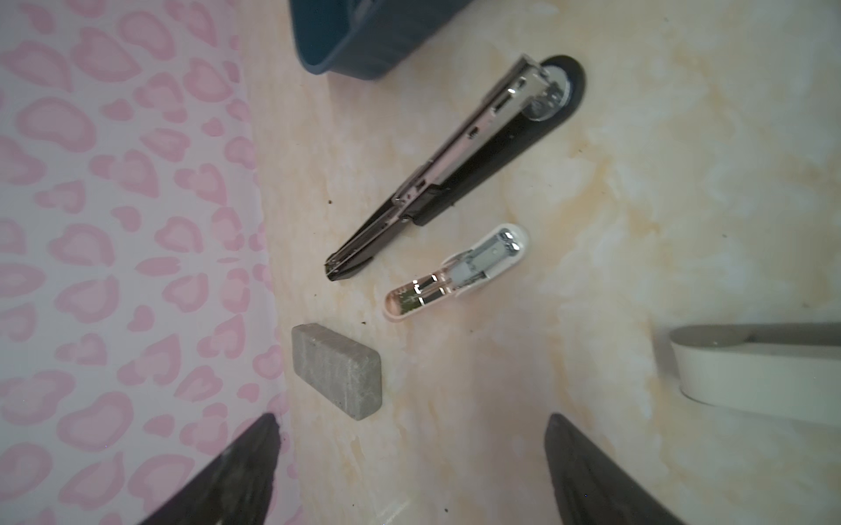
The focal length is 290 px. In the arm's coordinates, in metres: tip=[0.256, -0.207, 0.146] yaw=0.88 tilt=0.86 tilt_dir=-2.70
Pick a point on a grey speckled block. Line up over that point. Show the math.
Grey speckled block: pixel (334, 363)
Going straight down, the gripper lands at: (562, 322)
Error right in the image: about -0.227 m
Error up in the image: about -0.090 m
Image right, in the arm's axes = (cos(yaw), sin(yaw)) = (cos(0.88), sin(0.88)) = (0.637, 0.771)
Image up, in the arm's axes = (-sin(yaw), cos(yaw)) = (-0.771, 0.637)
Move = error right * image right + error up * image up = -0.227 * (0.637, 0.771) + (-0.090) * (-0.771, 0.637) = (-0.075, -0.232) m
Goal = tip + move = (0.256, -0.207) + (-0.075, -0.232) = (0.181, -0.439) m
Length of the move = sqrt((-0.075)^2 + (-0.232)^2) = 0.244 m
Lined up to begin with (within 0.02 m)? 0.244 >= 0.02, so no
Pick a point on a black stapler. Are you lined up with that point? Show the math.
Black stapler: pixel (535, 97)
Going straight down, the gripper lands at: (562, 322)
Error right in the image: about -0.019 m
Error up in the image: about 0.131 m
Image right, in the arm's axes = (cos(yaw), sin(yaw)) = (cos(0.88), sin(0.88)) = (0.637, 0.771)
Image up, in the arm's axes = (-sin(yaw), cos(yaw)) = (-0.771, 0.637)
Move = error right * image right + error up * image up = -0.019 * (0.637, 0.771) + 0.131 * (-0.771, 0.637) = (-0.113, 0.069) m
Goal = tip + move = (0.256, -0.207) + (-0.113, 0.069) = (0.143, -0.138) m
Length of the move = sqrt((-0.113)^2 + 0.069^2) = 0.132 m
Lined up (within 0.02 m)? 0.132 >= 0.02, so no
